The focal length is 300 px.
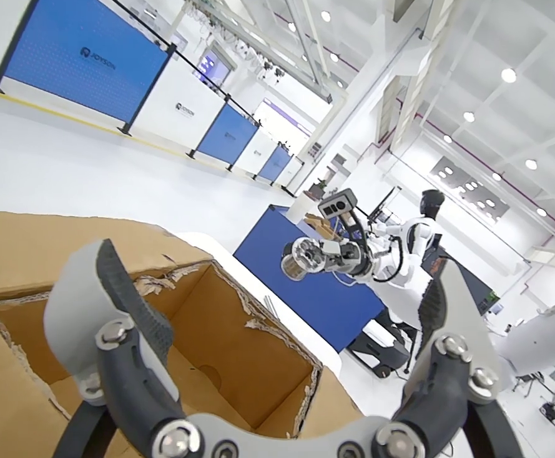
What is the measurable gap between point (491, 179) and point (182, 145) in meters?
7.394

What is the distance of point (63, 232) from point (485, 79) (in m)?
7.827

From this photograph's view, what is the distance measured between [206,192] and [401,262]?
3.503m

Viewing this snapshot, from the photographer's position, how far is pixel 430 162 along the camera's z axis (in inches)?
303.28

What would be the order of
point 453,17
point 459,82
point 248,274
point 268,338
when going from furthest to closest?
point 459,82 > point 453,17 > point 248,274 > point 268,338

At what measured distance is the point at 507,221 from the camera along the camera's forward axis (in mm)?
7338

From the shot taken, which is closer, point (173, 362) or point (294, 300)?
point (173, 362)

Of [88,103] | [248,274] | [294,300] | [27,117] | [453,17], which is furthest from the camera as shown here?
[453,17]

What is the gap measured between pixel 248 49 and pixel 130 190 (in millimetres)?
6206

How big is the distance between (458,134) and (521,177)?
1.934 metres

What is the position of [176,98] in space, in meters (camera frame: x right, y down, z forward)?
(-1.289, -1.673, 3.935)

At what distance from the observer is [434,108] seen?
25.072ft

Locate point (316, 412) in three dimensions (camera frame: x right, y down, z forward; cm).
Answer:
(4.2, 19.9, 30.8)

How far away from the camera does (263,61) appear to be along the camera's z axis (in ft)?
23.982

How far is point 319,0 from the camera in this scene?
6850 mm

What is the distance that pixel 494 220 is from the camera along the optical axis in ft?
24.298

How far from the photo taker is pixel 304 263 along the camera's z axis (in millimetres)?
465

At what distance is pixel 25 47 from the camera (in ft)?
7.541

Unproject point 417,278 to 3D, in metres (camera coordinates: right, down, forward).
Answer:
(0.296, 0.105, 0.613)

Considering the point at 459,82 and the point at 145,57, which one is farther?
the point at 459,82

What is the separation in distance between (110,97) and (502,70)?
6656mm

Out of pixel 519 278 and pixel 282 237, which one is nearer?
pixel 282 237

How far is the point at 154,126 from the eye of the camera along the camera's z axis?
12.863ft
